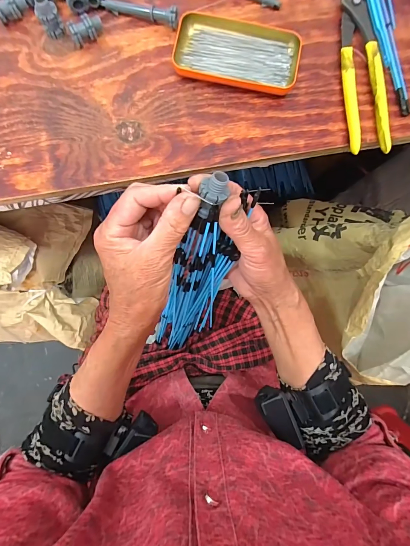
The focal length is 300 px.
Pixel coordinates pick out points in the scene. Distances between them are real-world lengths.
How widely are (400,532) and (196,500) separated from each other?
0.495ft

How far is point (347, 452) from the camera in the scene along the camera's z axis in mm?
302

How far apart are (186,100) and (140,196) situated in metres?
0.194

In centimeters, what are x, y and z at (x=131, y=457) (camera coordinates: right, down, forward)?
(-7.2, 18.2, 29.5)

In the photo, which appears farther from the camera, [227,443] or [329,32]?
[329,32]

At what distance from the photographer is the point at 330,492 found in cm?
25.3

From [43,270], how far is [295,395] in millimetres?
611

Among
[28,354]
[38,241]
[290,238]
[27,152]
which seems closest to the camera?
[27,152]

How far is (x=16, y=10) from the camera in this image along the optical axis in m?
0.350

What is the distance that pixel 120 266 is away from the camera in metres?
0.240

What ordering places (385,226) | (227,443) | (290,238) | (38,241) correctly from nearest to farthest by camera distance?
(227,443), (385,226), (38,241), (290,238)

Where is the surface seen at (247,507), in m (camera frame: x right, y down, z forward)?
(0.032, 0.173, 0.221)

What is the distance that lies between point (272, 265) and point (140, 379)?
0.295 m

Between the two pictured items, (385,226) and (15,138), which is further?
(385,226)

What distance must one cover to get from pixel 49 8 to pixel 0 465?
488mm

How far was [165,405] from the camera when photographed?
41.3 cm

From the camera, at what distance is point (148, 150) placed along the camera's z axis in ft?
1.136

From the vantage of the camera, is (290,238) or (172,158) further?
(290,238)

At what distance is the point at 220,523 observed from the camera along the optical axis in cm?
20.2

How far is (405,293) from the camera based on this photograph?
22.93 inches

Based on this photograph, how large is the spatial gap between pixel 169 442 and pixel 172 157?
306 millimetres

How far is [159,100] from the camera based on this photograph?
1.161 ft

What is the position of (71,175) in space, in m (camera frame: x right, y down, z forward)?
(-0.152, -0.112, 0.339)
